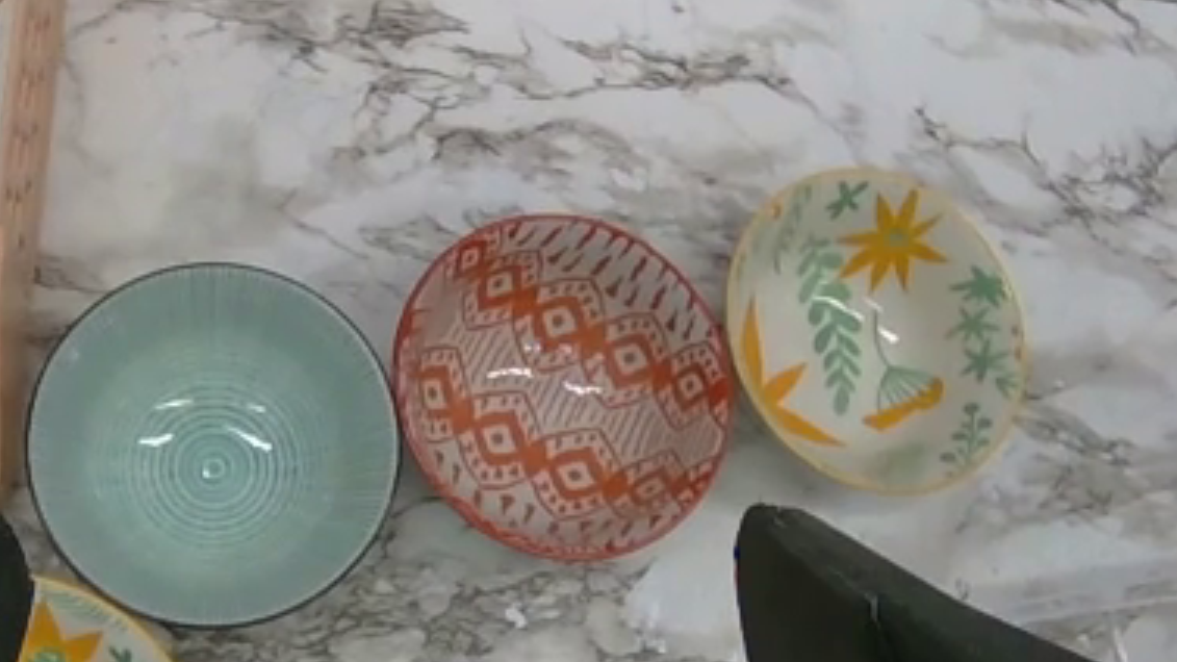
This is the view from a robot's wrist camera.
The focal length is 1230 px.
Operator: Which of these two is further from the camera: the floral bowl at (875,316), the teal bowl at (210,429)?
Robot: The floral bowl
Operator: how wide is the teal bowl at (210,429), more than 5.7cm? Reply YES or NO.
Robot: YES
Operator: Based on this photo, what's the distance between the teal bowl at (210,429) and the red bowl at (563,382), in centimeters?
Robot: 13.2cm
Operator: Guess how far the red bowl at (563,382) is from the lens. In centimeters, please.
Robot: 45.4cm
